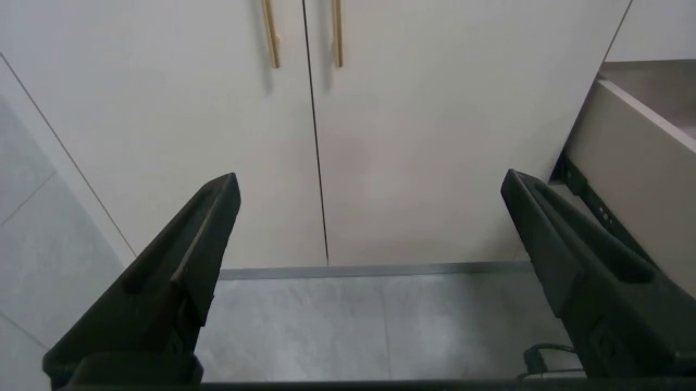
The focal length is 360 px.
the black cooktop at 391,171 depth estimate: Black cooktop not found
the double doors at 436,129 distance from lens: 561 millimetres
